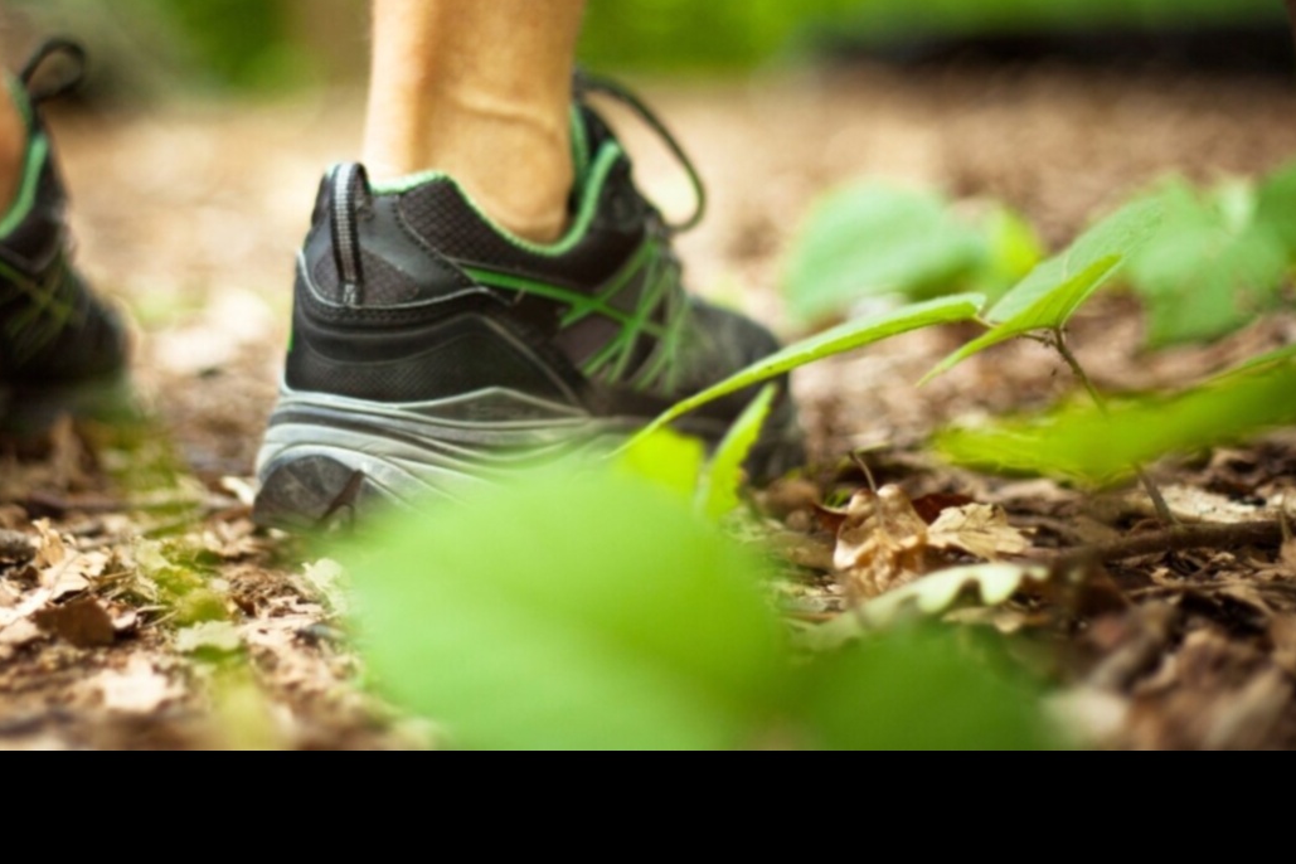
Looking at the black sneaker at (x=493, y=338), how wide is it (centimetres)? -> 11.0 centimetres
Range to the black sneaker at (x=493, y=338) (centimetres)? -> 62.2 centimetres
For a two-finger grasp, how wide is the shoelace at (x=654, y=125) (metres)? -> 0.004 metres
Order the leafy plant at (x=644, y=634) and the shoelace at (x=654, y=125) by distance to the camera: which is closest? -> the leafy plant
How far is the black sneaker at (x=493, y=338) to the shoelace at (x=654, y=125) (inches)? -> 6.7 inches
